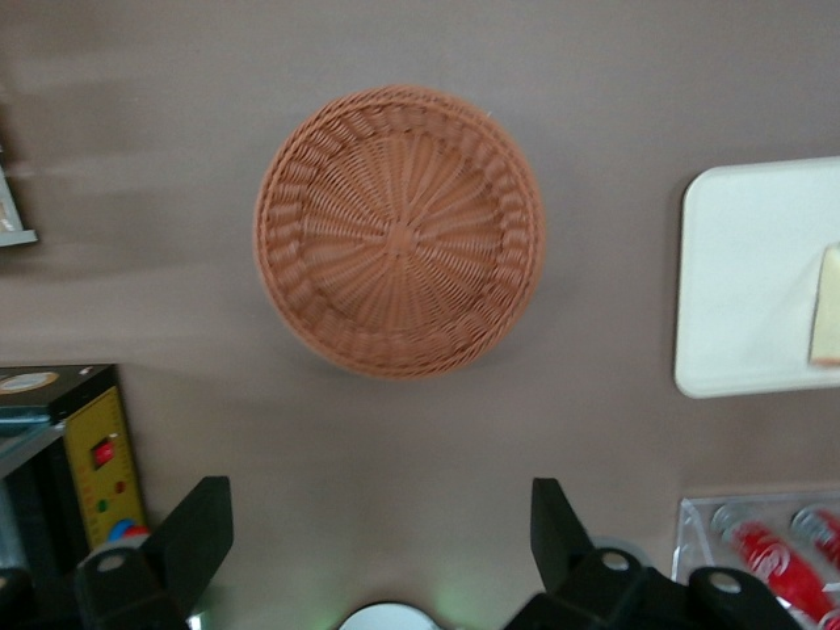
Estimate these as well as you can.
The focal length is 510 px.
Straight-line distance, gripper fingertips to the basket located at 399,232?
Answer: It measures 41.7 cm.
